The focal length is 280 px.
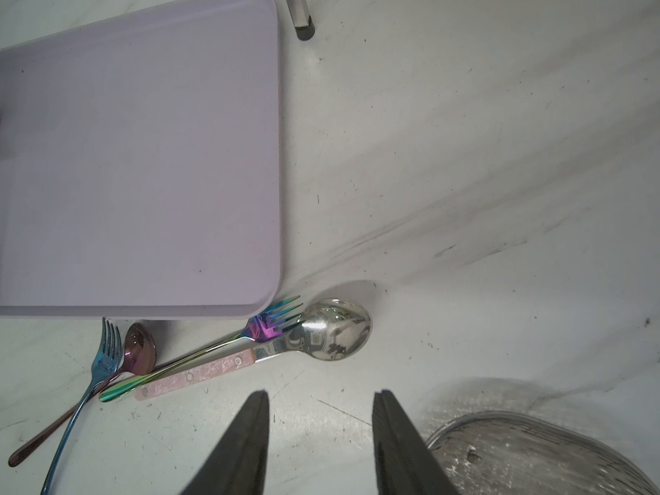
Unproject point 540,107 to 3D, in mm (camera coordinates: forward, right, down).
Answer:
(199, 149, -93)

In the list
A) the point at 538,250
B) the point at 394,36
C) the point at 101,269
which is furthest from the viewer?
the point at 101,269

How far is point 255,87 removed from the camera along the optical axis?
9.47 inches

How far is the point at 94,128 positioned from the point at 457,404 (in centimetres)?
39.0

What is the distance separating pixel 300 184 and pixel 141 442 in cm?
24.3

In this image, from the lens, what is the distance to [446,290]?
19.9 cm

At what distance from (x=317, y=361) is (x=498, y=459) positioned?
130mm

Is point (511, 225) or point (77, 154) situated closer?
point (511, 225)

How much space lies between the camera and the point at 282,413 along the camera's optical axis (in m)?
0.212

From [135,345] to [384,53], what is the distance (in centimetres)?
30.2

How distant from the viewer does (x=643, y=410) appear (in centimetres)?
17.3

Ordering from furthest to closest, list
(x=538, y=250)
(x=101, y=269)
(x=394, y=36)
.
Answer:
(x=101, y=269) > (x=394, y=36) > (x=538, y=250)

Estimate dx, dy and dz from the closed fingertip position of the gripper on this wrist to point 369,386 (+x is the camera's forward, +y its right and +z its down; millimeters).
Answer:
(108, 30, 44)

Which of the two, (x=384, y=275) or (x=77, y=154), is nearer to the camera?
(x=384, y=275)

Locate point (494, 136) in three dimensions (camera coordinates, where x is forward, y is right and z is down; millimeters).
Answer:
(203, 119, -75)

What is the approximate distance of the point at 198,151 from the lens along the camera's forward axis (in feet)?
0.801

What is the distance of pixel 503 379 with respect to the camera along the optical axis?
18.8 cm

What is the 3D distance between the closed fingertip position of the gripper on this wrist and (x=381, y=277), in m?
0.123

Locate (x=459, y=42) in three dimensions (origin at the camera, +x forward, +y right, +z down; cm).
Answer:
(21.4, 9.9, -14.6)

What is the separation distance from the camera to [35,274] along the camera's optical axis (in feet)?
0.868

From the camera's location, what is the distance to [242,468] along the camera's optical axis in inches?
2.60

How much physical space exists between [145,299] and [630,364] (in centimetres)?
35.6

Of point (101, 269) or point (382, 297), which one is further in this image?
point (101, 269)

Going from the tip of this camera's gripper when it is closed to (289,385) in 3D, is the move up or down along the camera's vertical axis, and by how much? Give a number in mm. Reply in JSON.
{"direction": "down", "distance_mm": 48}

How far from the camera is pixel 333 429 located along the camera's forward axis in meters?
0.204

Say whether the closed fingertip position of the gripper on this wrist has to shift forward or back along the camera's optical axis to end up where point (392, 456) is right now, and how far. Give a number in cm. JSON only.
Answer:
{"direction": "back", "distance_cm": 2.2}

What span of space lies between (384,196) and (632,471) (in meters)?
0.210
